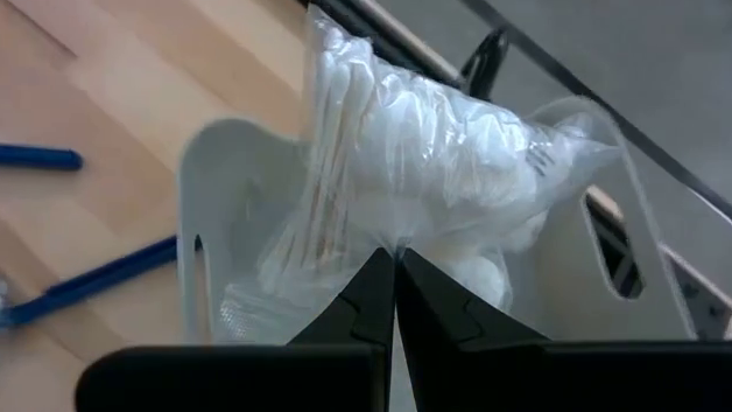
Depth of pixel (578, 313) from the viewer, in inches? 7.8 inches
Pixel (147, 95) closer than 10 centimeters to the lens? nope
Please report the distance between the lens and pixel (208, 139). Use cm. 13.9 centimeters
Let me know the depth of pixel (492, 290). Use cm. 16.7 centimeters
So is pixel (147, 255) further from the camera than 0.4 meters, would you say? nope
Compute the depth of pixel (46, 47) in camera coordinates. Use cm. 21.4 centimeters
